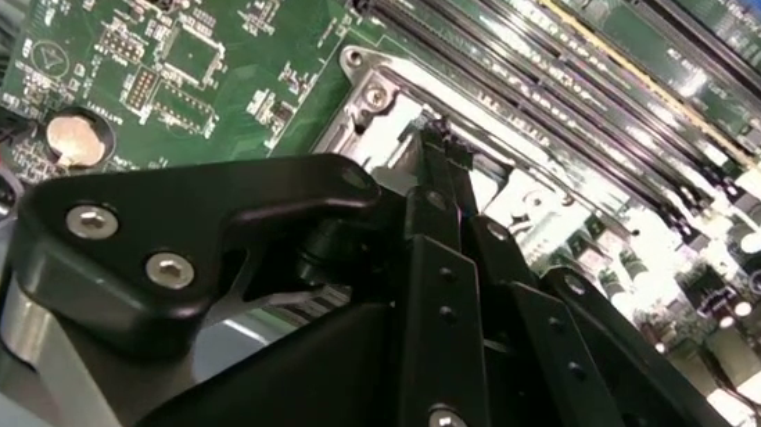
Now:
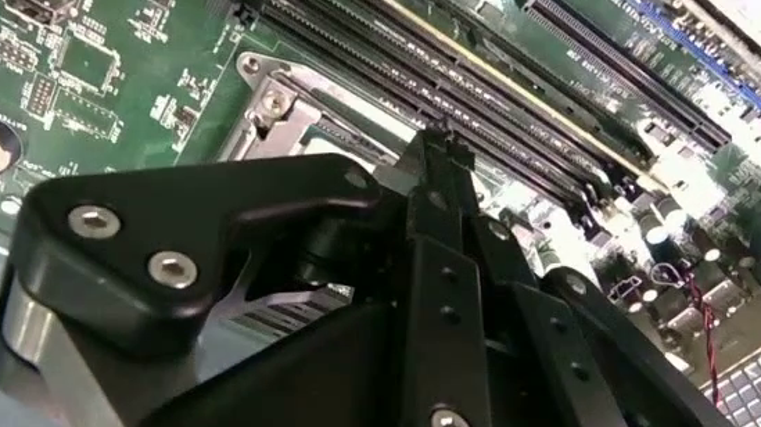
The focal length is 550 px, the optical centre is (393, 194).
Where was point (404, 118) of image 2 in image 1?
[499, 116]
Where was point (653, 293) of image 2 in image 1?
[746, 306]
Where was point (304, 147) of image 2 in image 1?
[399, 144]
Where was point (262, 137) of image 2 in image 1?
[359, 133]
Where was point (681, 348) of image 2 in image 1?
out of view
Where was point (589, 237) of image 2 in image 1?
[688, 242]
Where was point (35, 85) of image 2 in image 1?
[137, 77]
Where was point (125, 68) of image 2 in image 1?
[228, 61]
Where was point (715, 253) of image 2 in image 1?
out of view
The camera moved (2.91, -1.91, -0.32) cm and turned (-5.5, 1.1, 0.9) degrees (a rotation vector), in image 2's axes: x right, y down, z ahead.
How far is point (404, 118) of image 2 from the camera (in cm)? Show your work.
In image 1: (499, 116)
Lens distortion: small
Without the rotation = (499, 116) rotated by (5.5, -1.1, -0.9) degrees = (488, 60)
Shift in x = 488 - 404 = 84 px
Pixels from centre = 488 - 393 = 95 px
Depth = (focal length · move right - pixels from centre · move ahead) / shift = (550 · 2.91 - 95 · (-0.32)) / 84 = (1600.5 - (-30.4)) / 84 = 1630.9 / 84 = 19.4 cm
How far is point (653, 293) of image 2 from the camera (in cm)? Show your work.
In image 1: (746, 306)
Lens distortion: small
Without the rotation = (746, 306) rotated by (5.5, -1.1, -0.9) degrees = (728, 246)
Shift in x = 728 - 653 = 75 px
Pixels from centre = 728 - 393 = 335 px
Depth = (focal length · move right - pixels from centre · move ahead) / shift = (550 · 2.91 - 335 · (-0.32)) / 75 = (1600.5 - (-107.2)) / 75 = 1707.7 / 75 = 22.8 cm
